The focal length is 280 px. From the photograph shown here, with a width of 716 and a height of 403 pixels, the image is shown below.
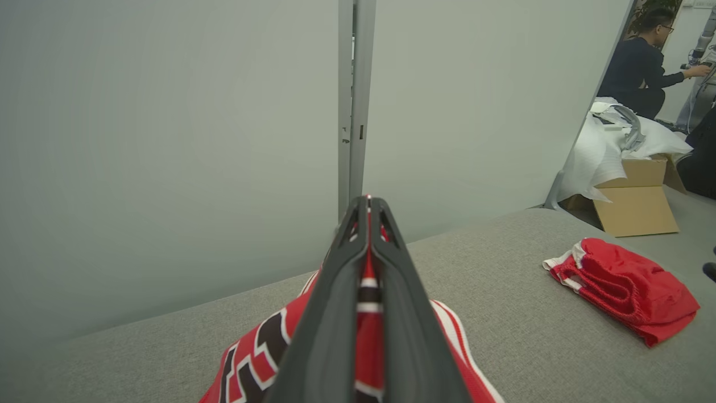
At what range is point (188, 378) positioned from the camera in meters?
0.263

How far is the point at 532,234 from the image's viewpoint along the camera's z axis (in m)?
0.494

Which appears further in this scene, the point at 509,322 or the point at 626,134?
the point at 626,134

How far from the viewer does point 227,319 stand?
1.051 feet

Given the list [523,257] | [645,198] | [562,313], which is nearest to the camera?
[562,313]

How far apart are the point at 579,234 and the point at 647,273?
163 millimetres

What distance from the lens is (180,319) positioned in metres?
0.317

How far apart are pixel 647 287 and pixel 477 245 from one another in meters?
0.208

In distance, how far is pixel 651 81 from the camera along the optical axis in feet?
6.133

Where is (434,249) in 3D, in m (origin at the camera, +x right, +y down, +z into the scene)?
(0.118, 0.074, 0.435)

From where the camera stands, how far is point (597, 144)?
1040 mm

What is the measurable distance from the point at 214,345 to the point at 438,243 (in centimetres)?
32.9

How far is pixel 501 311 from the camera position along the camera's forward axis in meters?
0.345

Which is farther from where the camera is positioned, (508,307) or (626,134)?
(626,134)

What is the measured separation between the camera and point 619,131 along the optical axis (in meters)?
1.170

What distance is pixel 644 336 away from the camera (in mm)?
314

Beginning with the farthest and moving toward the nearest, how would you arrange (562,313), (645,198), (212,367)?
(645,198), (562,313), (212,367)

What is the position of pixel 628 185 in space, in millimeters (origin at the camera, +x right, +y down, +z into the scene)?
(1164, -69, 1149)

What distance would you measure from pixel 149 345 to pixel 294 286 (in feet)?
0.543

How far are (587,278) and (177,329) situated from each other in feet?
1.679

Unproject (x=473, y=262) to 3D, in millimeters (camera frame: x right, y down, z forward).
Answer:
(172, 90, 415)

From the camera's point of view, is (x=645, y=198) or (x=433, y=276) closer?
(x=433, y=276)

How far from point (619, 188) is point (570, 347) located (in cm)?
122.9
